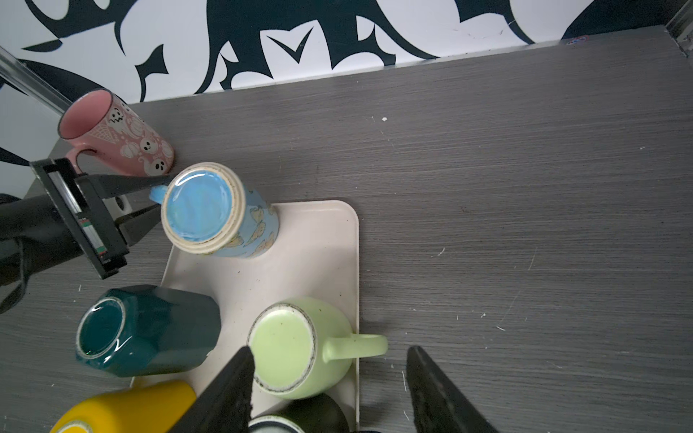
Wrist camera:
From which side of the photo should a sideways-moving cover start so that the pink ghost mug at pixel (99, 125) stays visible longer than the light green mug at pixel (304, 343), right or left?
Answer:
right
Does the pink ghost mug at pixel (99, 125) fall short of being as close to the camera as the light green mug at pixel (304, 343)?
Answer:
yes
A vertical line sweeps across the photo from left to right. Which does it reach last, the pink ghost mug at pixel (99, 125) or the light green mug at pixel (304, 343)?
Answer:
the light green mug
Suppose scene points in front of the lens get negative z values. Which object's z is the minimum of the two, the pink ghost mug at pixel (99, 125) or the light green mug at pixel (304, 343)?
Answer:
the pink ghost mug
